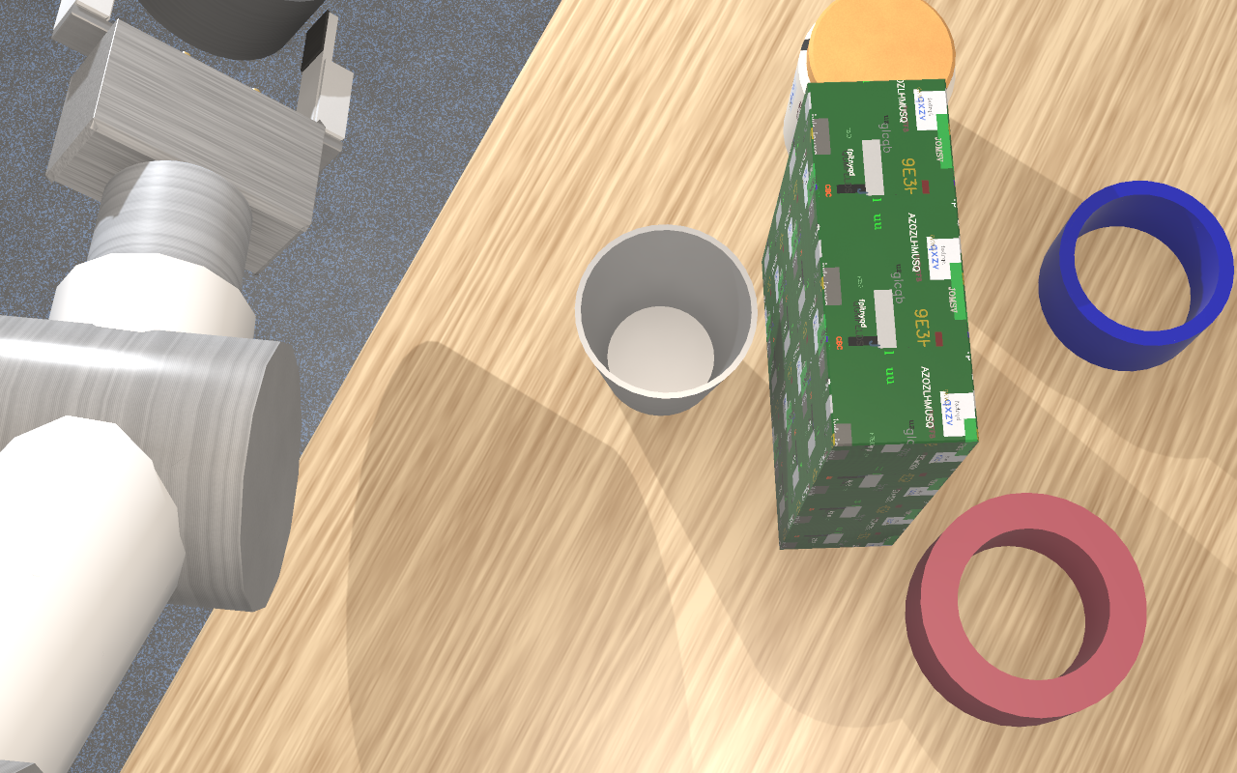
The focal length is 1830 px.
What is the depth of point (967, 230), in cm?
101.6
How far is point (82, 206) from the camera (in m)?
1.907
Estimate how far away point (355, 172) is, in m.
1.921
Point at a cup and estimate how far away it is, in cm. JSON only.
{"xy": [665, 316], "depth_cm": 99.7}
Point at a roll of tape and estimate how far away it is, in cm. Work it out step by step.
Position in the image: (1092, 578)
Edge pixels: (942, 696), (1110, 529)
Size in the image = sqrt((1110 - 942)**2 + (696 - 529)**2) = 237 px
Real size ~ 11.9 cm
Depth = focal length * real size / size in the image = 1830 * 11.9 / 237 = 91.9 cm
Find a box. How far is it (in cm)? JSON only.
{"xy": [866, 315], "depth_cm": 75.9}
